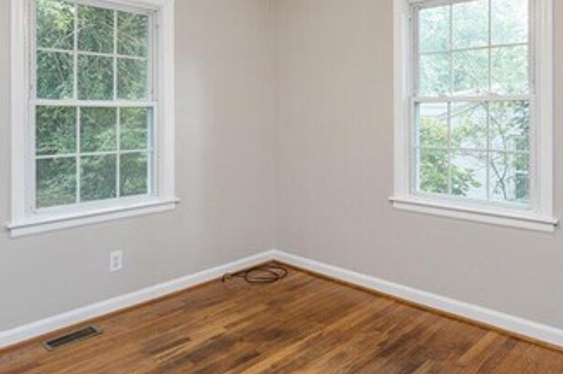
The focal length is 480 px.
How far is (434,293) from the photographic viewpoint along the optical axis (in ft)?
11.0

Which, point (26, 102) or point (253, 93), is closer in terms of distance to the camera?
point (26, 102)

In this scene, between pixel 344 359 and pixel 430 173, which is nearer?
pixel 344 359

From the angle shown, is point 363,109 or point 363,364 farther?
point 363,109

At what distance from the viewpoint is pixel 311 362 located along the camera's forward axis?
108 inches

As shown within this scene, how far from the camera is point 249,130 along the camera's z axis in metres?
4.16

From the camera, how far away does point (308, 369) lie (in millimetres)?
2686

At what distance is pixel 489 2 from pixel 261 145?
2194mm

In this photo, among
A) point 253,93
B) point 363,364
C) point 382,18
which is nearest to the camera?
point 363,364

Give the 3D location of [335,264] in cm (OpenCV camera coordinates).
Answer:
(45, 59, 397)

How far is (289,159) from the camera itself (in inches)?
168

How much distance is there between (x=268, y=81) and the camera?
13.9 ft

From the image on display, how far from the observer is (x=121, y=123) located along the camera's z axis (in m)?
3.42

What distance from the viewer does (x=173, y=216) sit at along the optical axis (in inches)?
147

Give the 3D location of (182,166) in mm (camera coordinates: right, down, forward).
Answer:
(-737, -180, 3738)

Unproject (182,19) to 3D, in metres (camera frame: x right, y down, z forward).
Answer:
(-0.74, -1.27, 3.55)

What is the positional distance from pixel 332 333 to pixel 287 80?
214 centimetres

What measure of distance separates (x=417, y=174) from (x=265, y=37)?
181 cm

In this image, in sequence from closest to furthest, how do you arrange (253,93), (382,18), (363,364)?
1. (363,364)
2. (382,18)
3. (253,93)

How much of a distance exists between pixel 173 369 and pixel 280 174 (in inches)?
79.7

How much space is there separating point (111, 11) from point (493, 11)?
255 cm

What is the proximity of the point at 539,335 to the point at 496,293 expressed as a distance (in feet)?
1.02

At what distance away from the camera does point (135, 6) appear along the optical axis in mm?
3338
